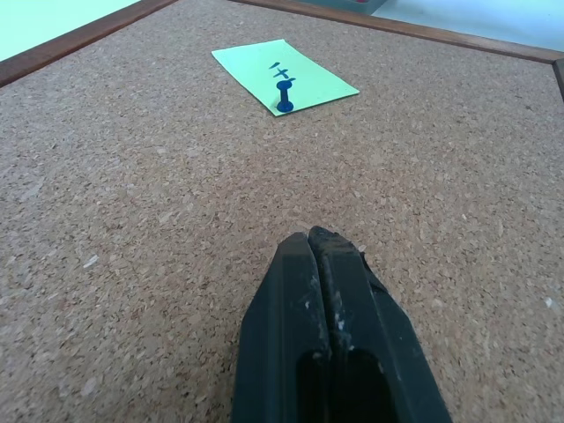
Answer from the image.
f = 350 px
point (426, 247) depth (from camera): 11.1 cm
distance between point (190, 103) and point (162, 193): 5.9 cm
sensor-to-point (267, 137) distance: 14.6 cm
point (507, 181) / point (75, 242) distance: 15.6 cm
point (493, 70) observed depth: 19.8 cm
